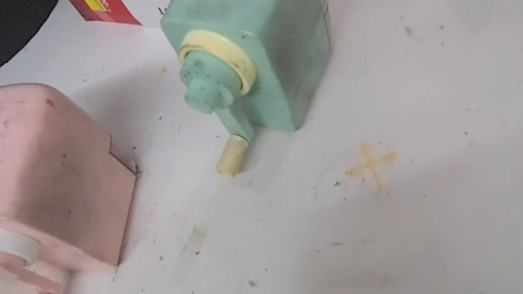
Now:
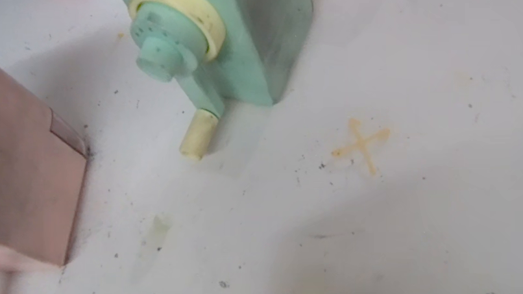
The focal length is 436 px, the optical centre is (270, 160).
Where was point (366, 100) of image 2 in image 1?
[376, 127]
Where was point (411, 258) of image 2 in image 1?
[412, 263]
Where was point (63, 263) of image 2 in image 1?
[116, 263]
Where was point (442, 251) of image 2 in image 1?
[439, 258]
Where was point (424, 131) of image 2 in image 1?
[425, 154]
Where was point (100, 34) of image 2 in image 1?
[146, 67]
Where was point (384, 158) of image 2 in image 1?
[390, 177]
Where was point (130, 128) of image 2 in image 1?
[172, 150]
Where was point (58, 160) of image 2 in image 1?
[114, 177]
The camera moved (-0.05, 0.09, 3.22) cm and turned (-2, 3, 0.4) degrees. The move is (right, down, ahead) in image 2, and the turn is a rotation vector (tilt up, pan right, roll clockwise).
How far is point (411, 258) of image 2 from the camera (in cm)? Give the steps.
Match in image 1: (412, 263)
Lens distortion: small, but non-square pixels can throw off triangulation
Depth ≈ 16.3 cm
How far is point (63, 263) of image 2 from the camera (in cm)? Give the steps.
Match in image 1: (116, 263)
Lens distortion: small, but non-square pixels can throw off triangulation
Depth ≈ 19.5 cm
